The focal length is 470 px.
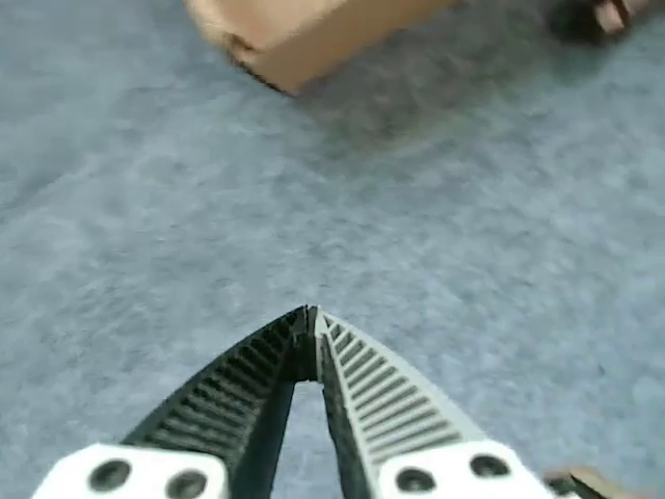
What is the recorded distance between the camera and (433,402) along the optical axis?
0.09 meters

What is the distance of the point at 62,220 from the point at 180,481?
166 millimetres

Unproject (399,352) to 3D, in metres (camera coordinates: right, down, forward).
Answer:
(0.030, 0.044, 0.191)

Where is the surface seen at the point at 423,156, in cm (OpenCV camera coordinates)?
(3.7, -3.3, 17.6)

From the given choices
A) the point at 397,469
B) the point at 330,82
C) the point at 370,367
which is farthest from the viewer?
the point at 330,82

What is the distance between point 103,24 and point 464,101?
14.3 centimetres

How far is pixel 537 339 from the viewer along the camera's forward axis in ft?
0.60

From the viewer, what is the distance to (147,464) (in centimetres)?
7.1

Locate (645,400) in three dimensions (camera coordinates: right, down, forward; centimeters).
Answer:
(12.5, 6.1, 18.3)

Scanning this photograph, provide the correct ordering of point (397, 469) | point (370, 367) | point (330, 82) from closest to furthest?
point (397, 469)
point (370, 367)
point (330, 82)

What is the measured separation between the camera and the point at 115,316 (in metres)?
0.21

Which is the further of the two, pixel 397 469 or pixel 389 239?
pixel 389 239

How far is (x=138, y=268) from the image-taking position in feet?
0.66

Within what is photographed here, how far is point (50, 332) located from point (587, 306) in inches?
8.87

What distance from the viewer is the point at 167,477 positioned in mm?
69

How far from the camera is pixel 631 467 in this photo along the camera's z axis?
0.19m

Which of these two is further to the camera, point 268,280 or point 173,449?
point 268,280

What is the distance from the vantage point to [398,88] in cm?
17.4

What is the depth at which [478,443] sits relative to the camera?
0.251 ft

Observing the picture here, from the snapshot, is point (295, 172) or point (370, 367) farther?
point (295, 172)

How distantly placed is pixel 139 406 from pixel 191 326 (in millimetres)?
47

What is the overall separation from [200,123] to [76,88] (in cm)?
5.3

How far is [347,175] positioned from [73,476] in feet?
0.44
